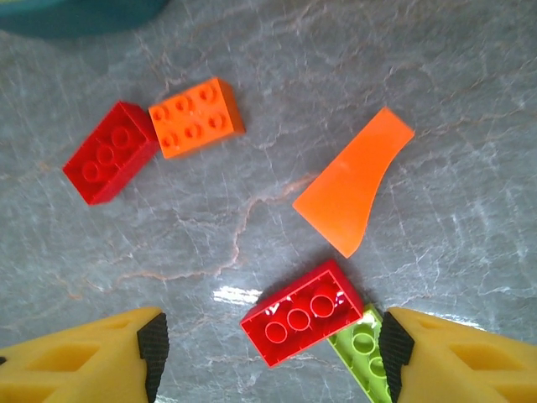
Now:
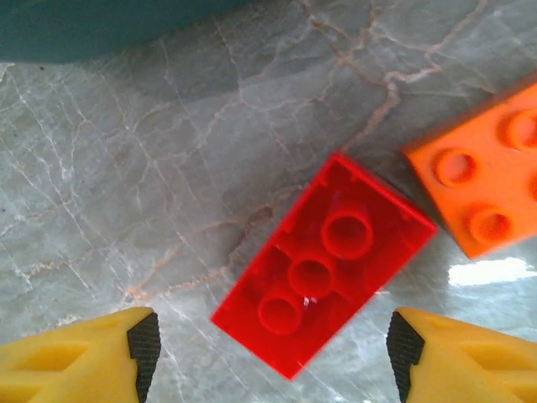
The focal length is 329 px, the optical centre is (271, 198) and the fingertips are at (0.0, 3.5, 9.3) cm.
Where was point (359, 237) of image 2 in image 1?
[125, 139]
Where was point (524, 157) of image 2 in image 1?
[185, 118]
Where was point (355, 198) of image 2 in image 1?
[125, 123]
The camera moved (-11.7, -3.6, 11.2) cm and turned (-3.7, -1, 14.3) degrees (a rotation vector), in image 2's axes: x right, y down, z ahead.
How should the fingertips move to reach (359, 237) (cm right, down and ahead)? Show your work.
In image 1: (125, 139)
Lens distortion: small
With the camera's turn undone = (125, 139) rotated by (3.7, 1, -14.3) degrees = (118, 155)
Disparity in x = 118 − 359 = -241 px
Pixels from centre = 118 − 271 = -153 px
Depth = (focal length × move right − pixels from centre × move ahead) ÷ disparity = (329 × (-11.7) − (-153) × 11.2) ÷ (-241) = (-3849.3 − (-1713.6)) ÷ (-241) = -2135.7 ÷ (-241) = 8.9 cm
Right of the camera = (x − centre x) × depth ÷ focal length = (359 − 271) × 8.9 ÷ 329 = 2.4 cm
Down from the camera = (y − centre y) × depth ÷ focal length = (237 − 198) × 8.9 ÷ 329 = 1.1 cm
Offset = (right, down, depth) − fingertips = (2.4, 1.1, 8.9) − (0.0, 3.5, 9.3) = (2.4, -2.4, -0.4) cm
Would the fingertips close on that exact spot? no
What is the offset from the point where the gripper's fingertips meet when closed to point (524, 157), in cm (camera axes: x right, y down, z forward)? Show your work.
In image 1: (185, 118)
Lens distortion: small
With the camera's turn undone = (185, 118) rotated by (3.7, 1, -14.3) degrees = (170, 119)
Disparity in x = 170 − 524 = -354 px
Pixels from centre = 170 − 271 = -101 px
Depth = (focal length × move right − pixels from centre × move ahead) ÷ disparity = (329 × (-11.7) − (-101) × 11.2) ÷ (-354) = (-3849.3 − (-1131.2)) ÷ (-354) = -2718.1 ÷ (-354) = 7.7 cm
Right of the camera = (x − centre x) × depth ÷ focal length = (524 − 271) × 7.7 ÷ 329 = 5.9 cm
Down from the camera = (y − centre y) × depth ÷ focal length = (157 − 198) × 7.7 ÷ 329 = -1.0 cm
Offset = (right, down, depth) − fingertips = (5.9, -1.0, 7.7) − (0.0, 3.5, 9.3) = (5.9, -4.5, -1.6) cm
Would the fingertips close on that exact spot? no
